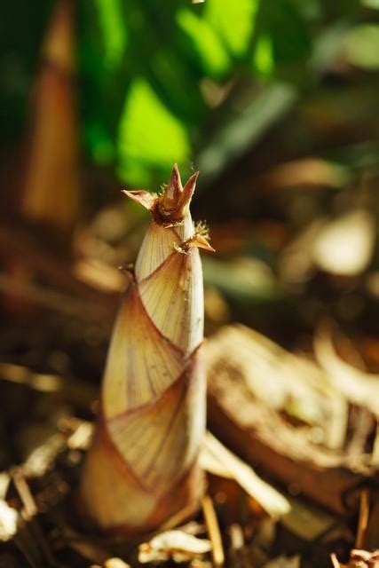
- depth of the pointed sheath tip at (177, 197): 46.2 centimetres
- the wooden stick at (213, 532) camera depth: 55.0 centimetres
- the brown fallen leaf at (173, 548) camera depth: 53.5 centimetres
